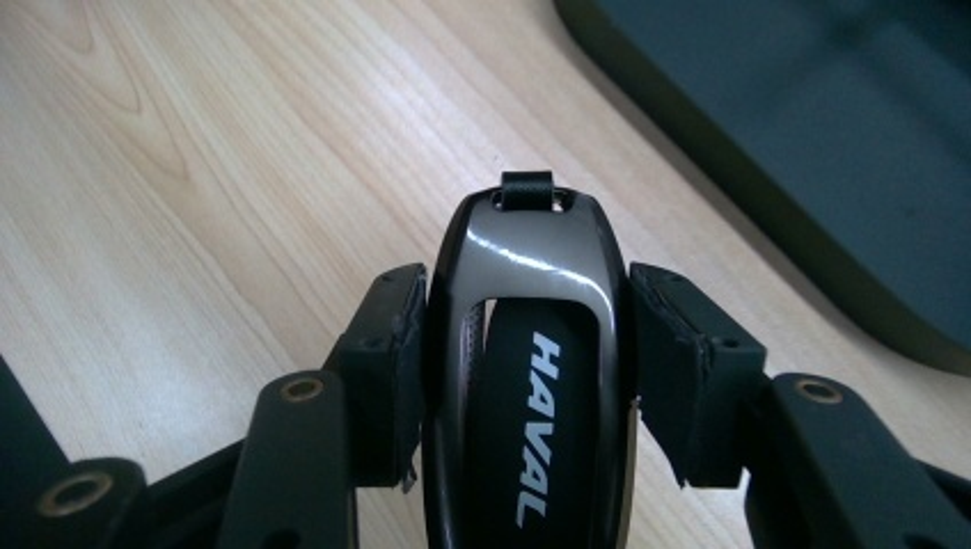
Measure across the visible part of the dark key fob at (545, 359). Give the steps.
Real size ≈ 3.3 cm
Endpoints: (427, 359), (628, 359)
Size in the image = 628 - 427 = 201 px
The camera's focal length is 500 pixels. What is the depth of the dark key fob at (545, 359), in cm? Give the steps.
Depth = focal length × real size / size in the image = 500 × 3.3 / 201 = 8.2 cm
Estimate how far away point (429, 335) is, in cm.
8.5
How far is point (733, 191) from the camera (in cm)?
19.8
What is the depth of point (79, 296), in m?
0.201
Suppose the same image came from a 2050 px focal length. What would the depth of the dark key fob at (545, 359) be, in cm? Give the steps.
Depth = focal length × real size / size in the image = 2050 × 3.3 / 201 = 33.7 cm
